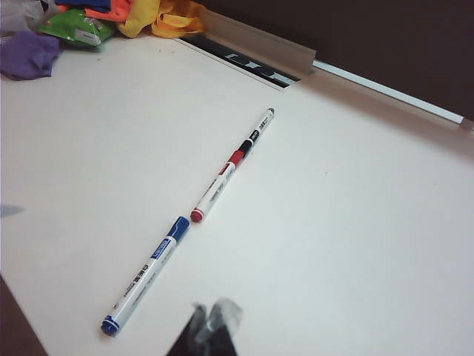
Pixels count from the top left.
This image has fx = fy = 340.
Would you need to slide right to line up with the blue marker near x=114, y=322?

no

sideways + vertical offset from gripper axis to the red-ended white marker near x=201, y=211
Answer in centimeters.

left: 4.6 cm / down: 17.2 cm

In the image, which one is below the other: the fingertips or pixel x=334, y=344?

pixel x=334, y=344

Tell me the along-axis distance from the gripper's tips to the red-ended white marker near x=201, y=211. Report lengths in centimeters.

about 27.0 cm

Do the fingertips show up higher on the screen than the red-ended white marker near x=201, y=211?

no

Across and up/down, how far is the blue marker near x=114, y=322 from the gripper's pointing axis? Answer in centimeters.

left: 11.0 cm / down: 19.3 cm

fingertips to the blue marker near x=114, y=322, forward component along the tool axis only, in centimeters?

about 13.0 cm

